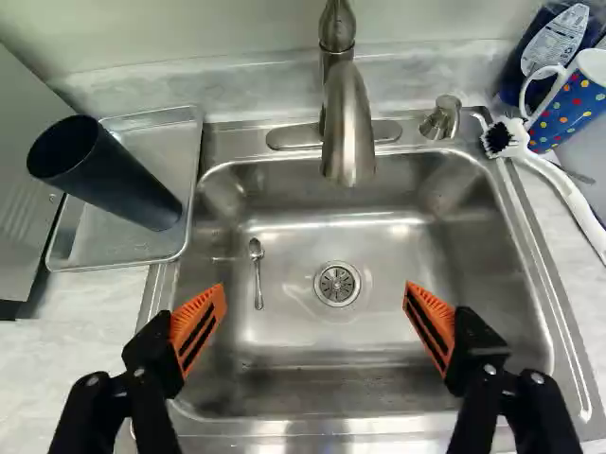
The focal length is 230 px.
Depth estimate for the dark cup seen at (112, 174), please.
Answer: 0.258 m from the camera.
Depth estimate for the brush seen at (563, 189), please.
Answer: 0.376 m from the camera.
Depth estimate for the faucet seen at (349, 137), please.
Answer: 0.194 m from the camera.
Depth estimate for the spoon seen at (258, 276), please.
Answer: 0.557 m from the camera.
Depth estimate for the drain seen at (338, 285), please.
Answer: 0.542 m from the camera.
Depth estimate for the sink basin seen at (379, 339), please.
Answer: 0.489 m from the camera.
